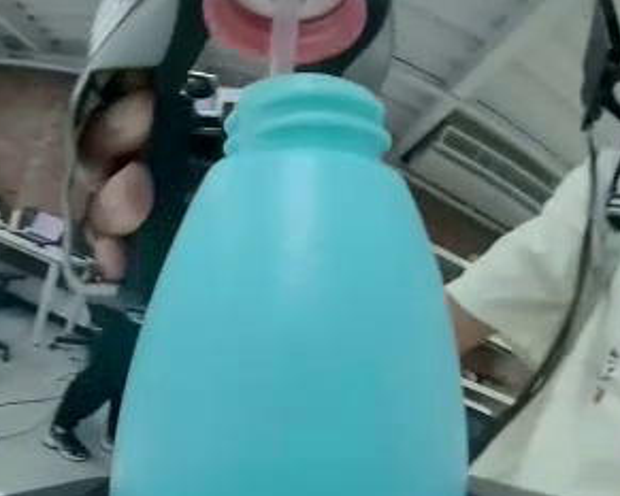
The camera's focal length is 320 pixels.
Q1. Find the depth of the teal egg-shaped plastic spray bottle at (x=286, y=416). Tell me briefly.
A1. 0.056 m.

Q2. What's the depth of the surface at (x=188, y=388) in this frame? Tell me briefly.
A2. I'd estimate 0.059 m.

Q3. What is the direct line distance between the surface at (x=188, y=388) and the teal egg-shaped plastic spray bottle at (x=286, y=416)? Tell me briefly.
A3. 0.022 m or so.

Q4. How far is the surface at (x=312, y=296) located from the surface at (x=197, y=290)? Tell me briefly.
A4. Around 0.026 m.

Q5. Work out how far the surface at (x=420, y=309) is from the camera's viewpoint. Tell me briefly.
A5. The camera is 0.072 m from the surface at (x=420, y=309).

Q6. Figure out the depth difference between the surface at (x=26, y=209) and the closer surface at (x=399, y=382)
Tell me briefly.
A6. Around 2.572 m deeper.

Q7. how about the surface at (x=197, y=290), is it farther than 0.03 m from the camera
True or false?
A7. true

